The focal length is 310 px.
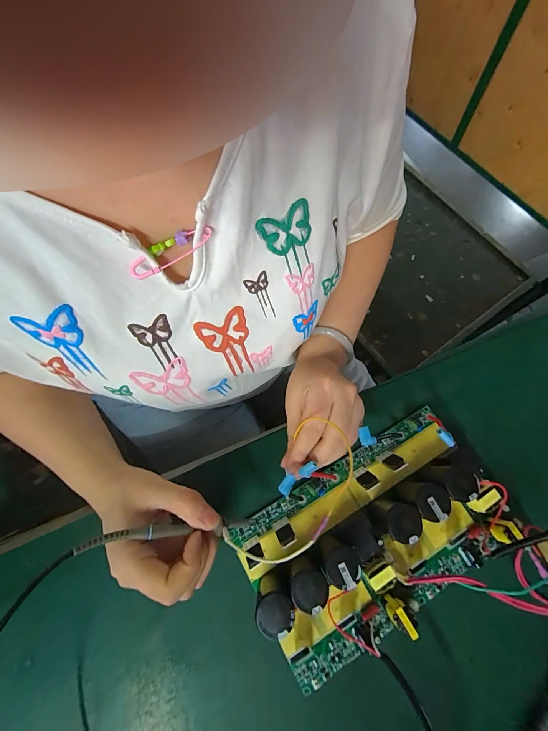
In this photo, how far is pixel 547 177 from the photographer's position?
0.694 meters

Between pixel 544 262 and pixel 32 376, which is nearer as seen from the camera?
pixel 32 376

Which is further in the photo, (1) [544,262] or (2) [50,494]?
(1) [544,262]

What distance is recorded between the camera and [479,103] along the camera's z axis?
70.8 cm

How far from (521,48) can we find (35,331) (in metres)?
0.957

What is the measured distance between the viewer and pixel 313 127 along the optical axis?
18.7 centimetres

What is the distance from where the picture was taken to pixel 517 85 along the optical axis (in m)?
0.640

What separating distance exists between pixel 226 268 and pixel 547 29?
0.823 m

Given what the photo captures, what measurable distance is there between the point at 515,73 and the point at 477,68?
81mm

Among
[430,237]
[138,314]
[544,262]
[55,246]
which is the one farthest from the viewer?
[544,262]

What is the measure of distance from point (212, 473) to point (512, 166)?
38.07 inches

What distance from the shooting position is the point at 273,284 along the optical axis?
0.777 feet

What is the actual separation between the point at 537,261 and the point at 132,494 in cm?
163.0

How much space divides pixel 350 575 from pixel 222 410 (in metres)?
0.309

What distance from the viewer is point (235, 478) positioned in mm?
318

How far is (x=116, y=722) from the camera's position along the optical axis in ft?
0.809

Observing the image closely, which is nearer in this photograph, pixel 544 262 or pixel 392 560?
pixel 392 560

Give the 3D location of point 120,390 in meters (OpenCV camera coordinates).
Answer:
(-0.127, 0.021, 0.253)

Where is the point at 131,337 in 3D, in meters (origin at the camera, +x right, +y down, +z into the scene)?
(-0.105, -0.021, 0.226)

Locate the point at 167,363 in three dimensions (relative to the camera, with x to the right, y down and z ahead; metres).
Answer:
(-0.085, -0.002, 0.245)

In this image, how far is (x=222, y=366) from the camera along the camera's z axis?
0.869ft

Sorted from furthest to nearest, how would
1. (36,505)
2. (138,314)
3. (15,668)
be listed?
(36,505)
(15,668)
(138,314)

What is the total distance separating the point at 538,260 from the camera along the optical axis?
1.231 meters
